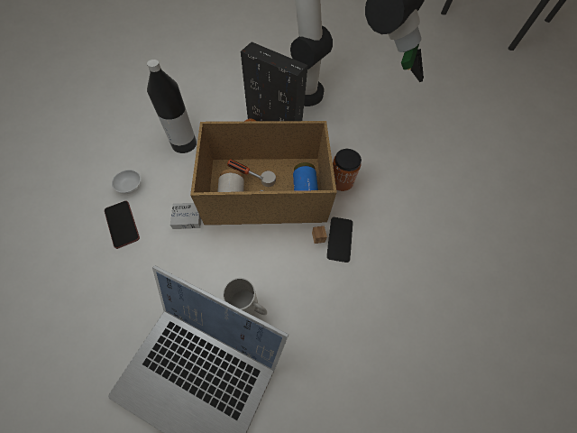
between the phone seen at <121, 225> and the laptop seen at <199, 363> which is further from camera Looks like the phone.
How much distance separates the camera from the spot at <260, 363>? The camera is 73.1 cm from the spot at <260, 363>.
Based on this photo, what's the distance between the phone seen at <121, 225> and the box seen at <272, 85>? roughly 62.3 cm
